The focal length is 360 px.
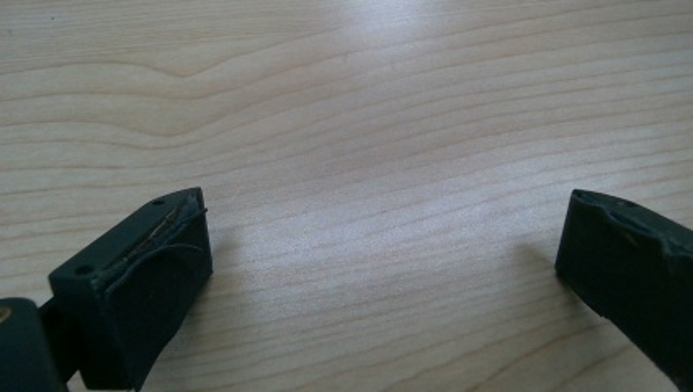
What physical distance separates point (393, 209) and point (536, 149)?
0.167 ft

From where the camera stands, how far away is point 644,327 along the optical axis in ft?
0.212

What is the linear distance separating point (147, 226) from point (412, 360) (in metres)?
0.067

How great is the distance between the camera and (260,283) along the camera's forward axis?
95mm

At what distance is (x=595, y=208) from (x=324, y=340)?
0.068 metres

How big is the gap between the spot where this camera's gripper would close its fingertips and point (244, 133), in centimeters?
4.8

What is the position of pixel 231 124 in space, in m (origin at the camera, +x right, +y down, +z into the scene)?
(-0.038, -0.023, 0.116)

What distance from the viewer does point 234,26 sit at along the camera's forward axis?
0.440 feet

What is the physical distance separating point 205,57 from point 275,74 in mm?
27

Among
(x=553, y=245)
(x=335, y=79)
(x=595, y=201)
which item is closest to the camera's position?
(x=595, y=201)

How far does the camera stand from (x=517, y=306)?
0.093 metres

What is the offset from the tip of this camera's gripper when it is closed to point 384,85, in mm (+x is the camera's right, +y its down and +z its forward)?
(3, -40, 11)

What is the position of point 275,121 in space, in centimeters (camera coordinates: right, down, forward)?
(-2.3, -2.5, 11.6)

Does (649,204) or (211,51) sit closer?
(649,204)

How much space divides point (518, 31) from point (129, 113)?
0.142m

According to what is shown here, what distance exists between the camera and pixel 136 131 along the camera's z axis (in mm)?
115

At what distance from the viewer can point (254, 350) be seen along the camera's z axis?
3.49 inches

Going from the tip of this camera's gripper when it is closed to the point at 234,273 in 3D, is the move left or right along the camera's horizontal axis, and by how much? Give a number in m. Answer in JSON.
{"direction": "left", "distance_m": 0.040}

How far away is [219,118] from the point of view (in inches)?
4.60

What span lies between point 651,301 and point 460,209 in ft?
0.159

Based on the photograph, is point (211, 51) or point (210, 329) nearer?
point (210, 329)

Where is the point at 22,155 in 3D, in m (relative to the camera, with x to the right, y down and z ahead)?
(-0.103, -0.013, 0.112)

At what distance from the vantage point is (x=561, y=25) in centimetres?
13.3

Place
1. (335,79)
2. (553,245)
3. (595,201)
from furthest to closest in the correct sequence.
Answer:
1. (335,79)
2. (553,245)
3. (595,201)

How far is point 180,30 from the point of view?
134 mm

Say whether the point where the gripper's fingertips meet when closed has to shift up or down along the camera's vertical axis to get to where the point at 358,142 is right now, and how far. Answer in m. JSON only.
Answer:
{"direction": "up", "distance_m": 0.019}

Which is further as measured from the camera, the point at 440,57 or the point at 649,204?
the point at 440,57
